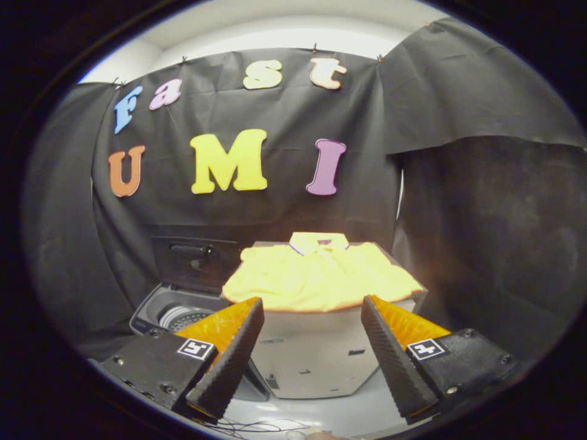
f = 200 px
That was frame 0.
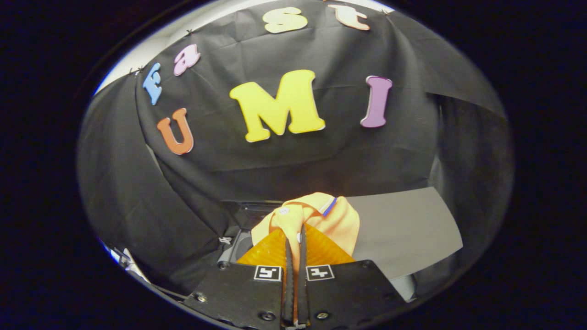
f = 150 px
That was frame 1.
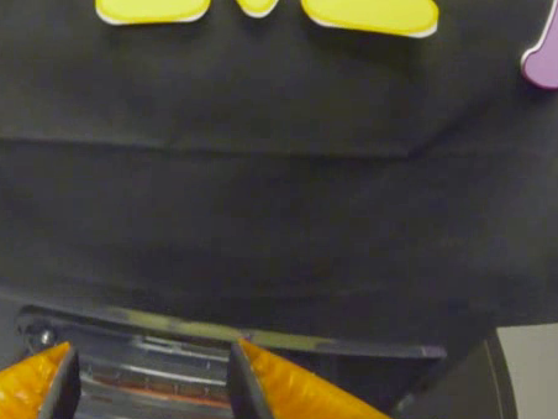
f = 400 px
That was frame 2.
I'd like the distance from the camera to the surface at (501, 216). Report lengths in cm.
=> 62.7
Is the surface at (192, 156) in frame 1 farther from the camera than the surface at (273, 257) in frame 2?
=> Yep
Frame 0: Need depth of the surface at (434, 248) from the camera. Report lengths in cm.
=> 56.9
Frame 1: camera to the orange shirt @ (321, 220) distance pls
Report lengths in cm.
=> 13.4
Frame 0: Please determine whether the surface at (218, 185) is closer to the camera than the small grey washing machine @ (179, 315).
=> Nope
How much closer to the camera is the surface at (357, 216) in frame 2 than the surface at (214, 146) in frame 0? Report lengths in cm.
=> 20.3
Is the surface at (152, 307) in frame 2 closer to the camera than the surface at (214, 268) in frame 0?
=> Nope
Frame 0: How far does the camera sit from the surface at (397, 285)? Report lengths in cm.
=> 28.8
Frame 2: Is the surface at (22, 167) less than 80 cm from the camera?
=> Yep
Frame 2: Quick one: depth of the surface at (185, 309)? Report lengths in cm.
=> 71.2
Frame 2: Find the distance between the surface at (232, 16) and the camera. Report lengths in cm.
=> 36.8
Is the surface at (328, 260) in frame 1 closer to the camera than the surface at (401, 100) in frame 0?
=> Yep
